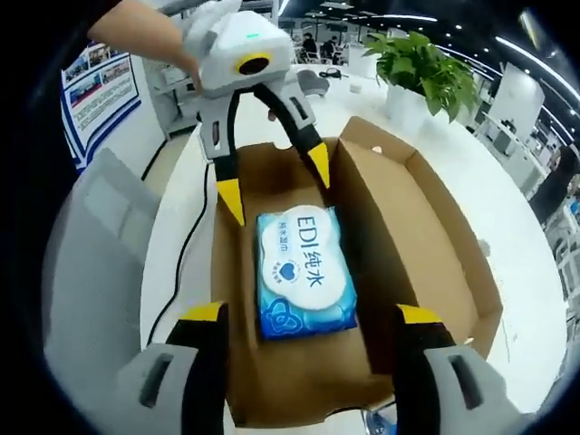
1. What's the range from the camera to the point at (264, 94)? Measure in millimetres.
Approximately 149 millimetres.
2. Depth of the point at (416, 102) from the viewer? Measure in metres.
Approximately 0.398 metres.
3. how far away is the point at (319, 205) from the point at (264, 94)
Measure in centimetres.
Approximately 17.7 centimetres.
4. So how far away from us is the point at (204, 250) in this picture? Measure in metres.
Approximately 0.237 metres.
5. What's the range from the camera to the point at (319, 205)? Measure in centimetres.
Approximately 28.5 centimetres.
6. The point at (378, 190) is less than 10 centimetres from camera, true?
No.
